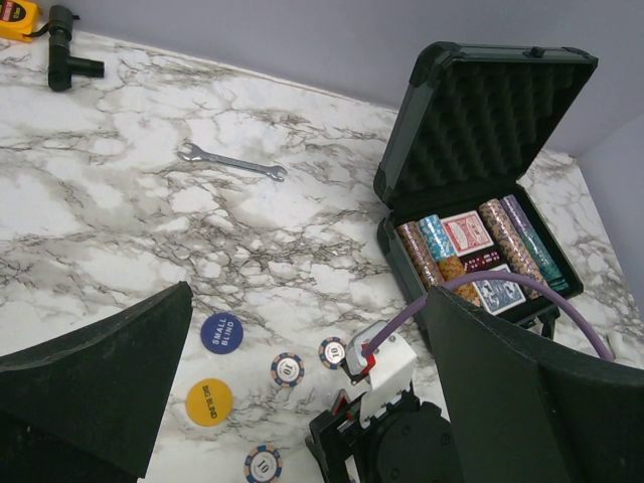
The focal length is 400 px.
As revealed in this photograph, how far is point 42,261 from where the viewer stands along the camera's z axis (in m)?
0.416

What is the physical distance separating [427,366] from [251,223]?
0.307 m

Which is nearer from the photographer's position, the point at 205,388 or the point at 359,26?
the point at 205,388

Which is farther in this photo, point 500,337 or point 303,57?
point 303,57

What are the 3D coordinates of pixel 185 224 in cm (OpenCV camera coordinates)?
(-17.4, -2.7, 49.3)

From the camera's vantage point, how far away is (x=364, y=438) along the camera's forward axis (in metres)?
0.334

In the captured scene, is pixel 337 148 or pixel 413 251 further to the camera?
pixel 337 148

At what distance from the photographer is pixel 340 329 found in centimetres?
51.1

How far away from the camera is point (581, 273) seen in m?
0.745

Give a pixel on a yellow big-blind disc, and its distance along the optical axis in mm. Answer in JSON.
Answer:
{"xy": [208, 401], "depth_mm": 416}

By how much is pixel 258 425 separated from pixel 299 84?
0.536 meters

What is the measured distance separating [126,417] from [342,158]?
0.575 meters

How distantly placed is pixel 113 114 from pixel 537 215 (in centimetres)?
68.9

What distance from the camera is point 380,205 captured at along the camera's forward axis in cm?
62.6

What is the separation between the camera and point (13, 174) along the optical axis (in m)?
0.442

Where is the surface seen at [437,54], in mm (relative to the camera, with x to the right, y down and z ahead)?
(122, -207, 423)

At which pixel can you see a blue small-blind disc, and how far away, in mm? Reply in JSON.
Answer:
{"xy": [221, 333], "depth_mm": 450}

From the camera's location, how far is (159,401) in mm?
122

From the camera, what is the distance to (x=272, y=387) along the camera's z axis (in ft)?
1.472
